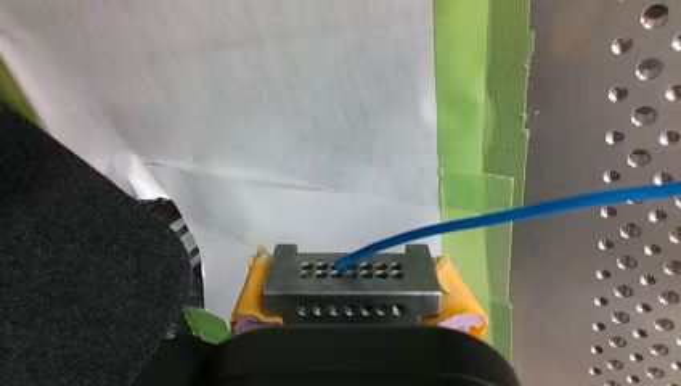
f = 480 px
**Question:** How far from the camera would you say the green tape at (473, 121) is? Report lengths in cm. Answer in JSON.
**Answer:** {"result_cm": 23.6}

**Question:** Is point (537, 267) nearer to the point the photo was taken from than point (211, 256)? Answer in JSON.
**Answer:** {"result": true}

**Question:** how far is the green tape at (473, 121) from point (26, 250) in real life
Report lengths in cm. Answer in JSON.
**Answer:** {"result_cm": 36.3}

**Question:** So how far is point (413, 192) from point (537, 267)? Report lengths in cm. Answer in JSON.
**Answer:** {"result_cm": 8.1}

